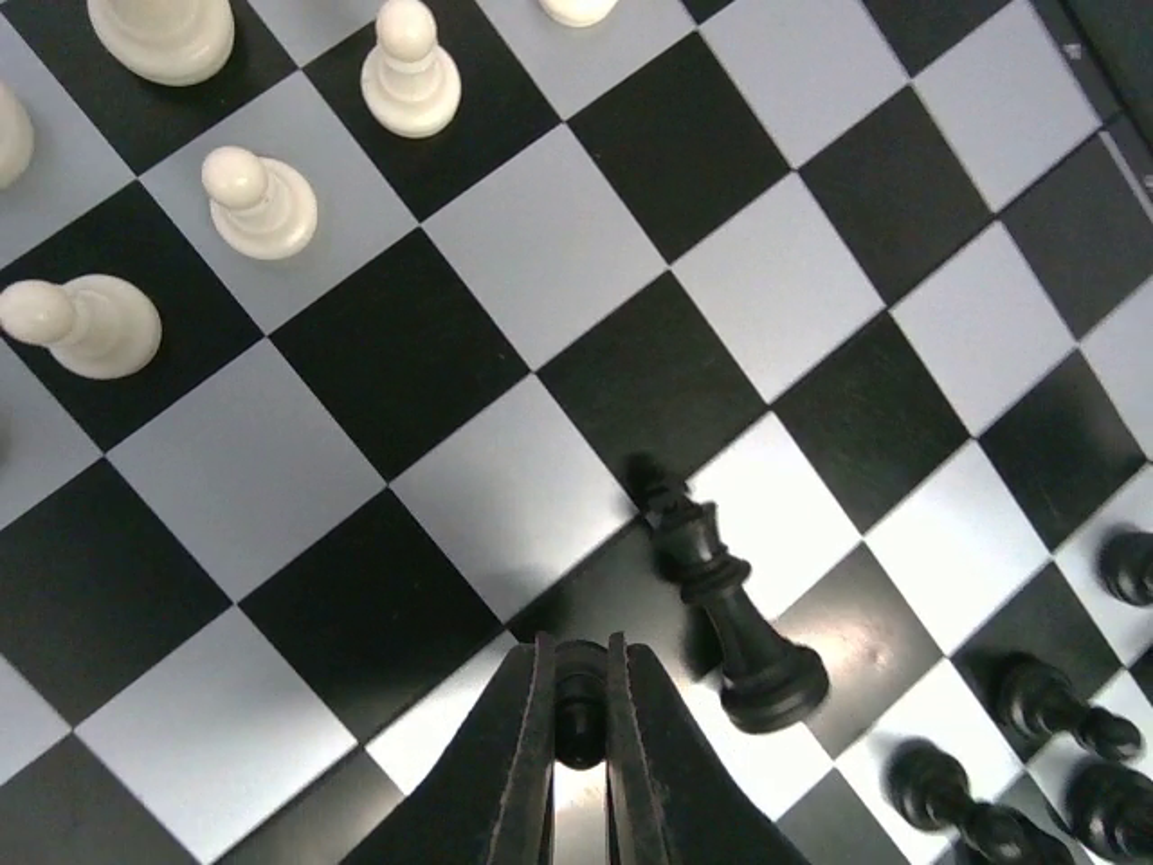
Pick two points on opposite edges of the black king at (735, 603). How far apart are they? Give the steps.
Actual span ≈ 4.5 cm
Endpoints: (675, 475), (791, 723)
Span in pixels = √((791 - 675)² + (723 - 475)²) = 274 px
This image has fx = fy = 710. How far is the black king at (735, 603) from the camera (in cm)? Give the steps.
Depth = focal length × actual span / span in pixels = 710 × 4.5 / 274 = 11.7 cm
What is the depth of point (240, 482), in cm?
11.6
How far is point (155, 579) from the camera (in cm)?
11.4
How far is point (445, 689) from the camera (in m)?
0.123
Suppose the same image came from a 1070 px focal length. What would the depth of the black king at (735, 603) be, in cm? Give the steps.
Depth = focal length × actual span / span in pixels = 1070 × 4.5 / 274 = 17.6 cm
